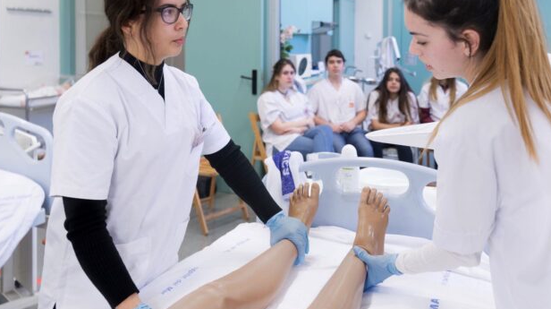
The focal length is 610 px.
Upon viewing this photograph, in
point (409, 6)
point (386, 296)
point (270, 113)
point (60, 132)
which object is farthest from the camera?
point (270, 113)

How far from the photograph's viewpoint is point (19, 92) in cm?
446

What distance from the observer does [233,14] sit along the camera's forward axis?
469 centimetres

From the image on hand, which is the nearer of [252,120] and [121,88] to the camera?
[121,88]

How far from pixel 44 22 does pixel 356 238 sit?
414cm

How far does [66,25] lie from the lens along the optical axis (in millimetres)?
5198

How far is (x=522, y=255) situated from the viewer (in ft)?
2.91

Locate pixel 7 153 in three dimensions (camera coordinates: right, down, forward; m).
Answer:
(-1.08, 0.00, 2.47)

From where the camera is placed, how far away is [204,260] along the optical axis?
173 centimetres

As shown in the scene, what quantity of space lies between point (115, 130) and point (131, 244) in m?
0.28

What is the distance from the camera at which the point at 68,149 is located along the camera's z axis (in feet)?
4.02

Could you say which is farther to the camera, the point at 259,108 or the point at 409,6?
the point at 259,108

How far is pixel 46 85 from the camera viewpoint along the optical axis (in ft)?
16.2

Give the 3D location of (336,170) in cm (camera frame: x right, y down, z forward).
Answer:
(21, 6, 209)

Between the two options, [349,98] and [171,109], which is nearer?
[171,109]

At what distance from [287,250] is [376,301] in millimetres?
269

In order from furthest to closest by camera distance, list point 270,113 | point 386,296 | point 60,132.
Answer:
point 270,113 → point 386,296 → point 60,132

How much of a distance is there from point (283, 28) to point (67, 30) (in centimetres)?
187

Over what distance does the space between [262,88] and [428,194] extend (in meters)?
2.65

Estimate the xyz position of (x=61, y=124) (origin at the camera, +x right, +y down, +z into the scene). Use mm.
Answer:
(-437, -62, 1249)

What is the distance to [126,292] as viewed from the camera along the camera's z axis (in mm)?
1235

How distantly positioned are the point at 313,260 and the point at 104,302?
2.04 ft

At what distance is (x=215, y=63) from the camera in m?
4.83
